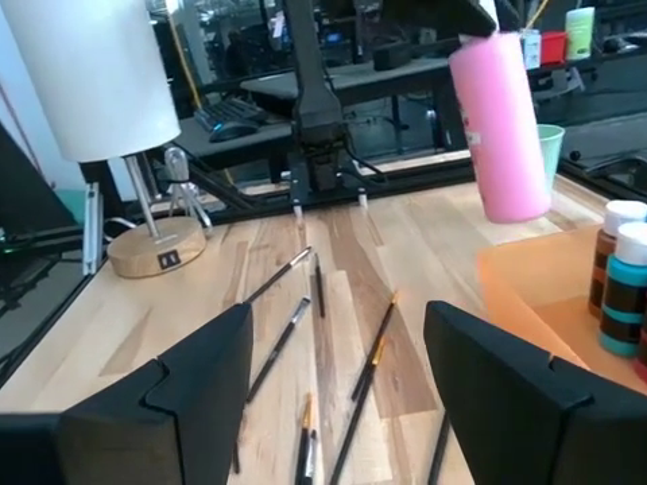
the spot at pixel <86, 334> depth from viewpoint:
19.0 inches
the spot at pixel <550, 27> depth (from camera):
89.4 inches
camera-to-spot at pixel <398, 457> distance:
11.4 inches
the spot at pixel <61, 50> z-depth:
18.2 inches
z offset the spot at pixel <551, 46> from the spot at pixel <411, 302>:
65.6 inches
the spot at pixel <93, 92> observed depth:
19.1 inches
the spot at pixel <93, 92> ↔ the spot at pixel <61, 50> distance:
2.0 inches
